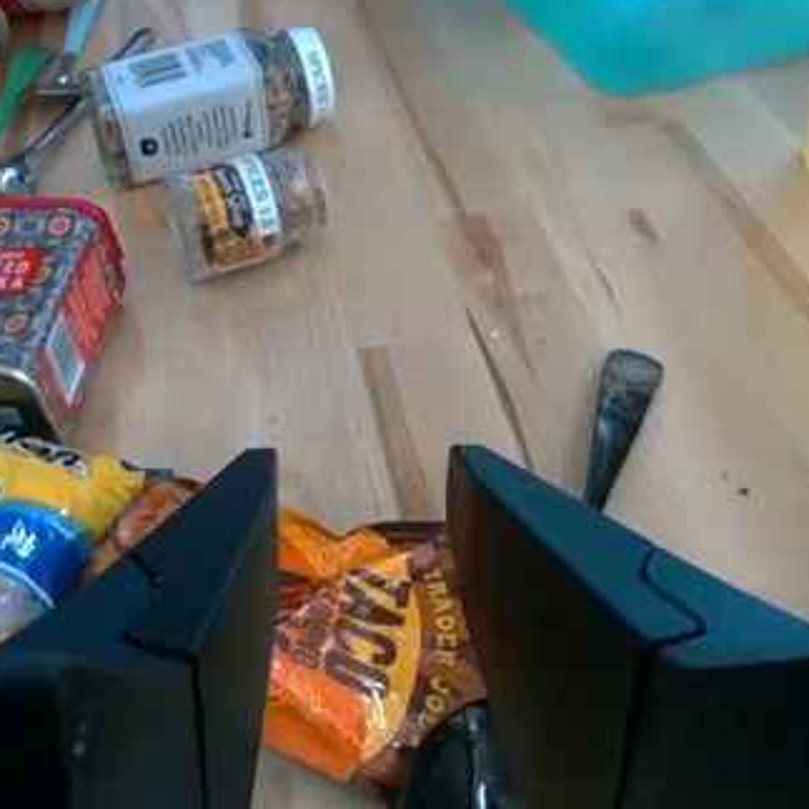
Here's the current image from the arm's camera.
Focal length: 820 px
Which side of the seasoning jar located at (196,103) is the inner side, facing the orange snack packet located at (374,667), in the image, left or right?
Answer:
right
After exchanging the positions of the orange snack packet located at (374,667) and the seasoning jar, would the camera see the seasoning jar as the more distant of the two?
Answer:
no
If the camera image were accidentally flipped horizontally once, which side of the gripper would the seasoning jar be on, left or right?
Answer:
right
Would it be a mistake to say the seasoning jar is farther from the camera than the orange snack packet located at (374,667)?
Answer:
no
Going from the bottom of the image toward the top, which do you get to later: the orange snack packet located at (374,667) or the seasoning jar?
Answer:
the seasoning jar
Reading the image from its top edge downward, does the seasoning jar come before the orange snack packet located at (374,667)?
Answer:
yes
